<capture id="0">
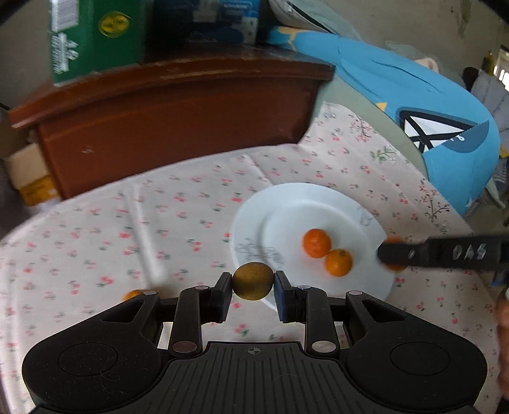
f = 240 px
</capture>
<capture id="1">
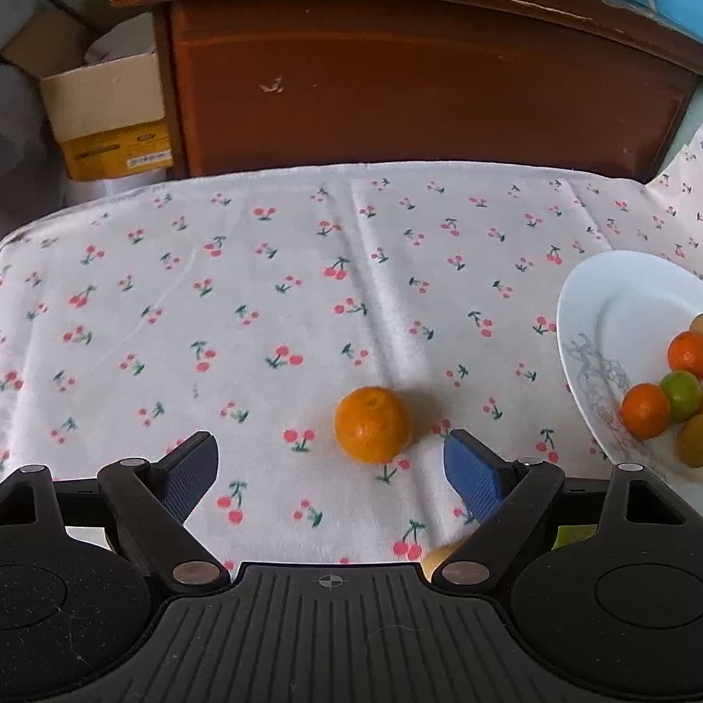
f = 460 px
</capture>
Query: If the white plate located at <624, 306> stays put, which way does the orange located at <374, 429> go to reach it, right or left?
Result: Right.
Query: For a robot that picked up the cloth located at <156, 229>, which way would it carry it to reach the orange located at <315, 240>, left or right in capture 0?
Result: Right.
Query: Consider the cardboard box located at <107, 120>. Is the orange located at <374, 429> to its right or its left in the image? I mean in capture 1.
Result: Right.
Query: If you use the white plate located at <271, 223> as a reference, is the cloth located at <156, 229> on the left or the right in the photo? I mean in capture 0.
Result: Left.
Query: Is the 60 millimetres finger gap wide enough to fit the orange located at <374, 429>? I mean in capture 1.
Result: Yep.
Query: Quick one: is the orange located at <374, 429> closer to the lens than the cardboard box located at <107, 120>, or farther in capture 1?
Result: Closer.
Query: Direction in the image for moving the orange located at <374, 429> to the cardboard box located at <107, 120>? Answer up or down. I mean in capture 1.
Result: Up.
